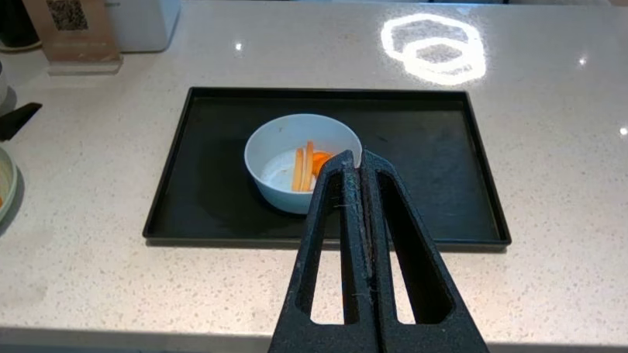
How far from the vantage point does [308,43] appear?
761 mm

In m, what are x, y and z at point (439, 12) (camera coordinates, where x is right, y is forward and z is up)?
(0.204, 0.832, 0.268)

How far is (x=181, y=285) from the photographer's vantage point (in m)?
0.47

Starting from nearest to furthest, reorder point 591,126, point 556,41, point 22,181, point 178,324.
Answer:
point 178,324
point 22,181
point 591,126
point 556,41

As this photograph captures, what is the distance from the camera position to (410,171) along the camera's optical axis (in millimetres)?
562

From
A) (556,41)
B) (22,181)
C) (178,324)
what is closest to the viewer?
(178,324)

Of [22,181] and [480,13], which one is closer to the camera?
[22,181]

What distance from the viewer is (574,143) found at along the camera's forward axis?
61.4 centimetres

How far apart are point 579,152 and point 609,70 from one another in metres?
0.20

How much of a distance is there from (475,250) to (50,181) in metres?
0.47

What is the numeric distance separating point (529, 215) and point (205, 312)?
0.35m

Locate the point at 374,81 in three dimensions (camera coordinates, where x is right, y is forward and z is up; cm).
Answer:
(8.3, 69.6, 13.0)

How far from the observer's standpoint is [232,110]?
0.64m

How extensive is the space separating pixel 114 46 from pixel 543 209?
580 millimetres

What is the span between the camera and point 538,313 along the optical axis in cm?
45.4

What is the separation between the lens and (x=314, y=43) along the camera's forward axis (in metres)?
0.76

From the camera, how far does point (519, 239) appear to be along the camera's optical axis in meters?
0.51

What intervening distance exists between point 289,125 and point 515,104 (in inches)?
12.29

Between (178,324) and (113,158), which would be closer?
(178,324)

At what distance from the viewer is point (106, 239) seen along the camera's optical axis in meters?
0.51

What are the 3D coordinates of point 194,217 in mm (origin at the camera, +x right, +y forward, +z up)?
(-122, 517, -43)

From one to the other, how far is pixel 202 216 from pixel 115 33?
1.116ft

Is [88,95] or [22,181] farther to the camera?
[88,95]
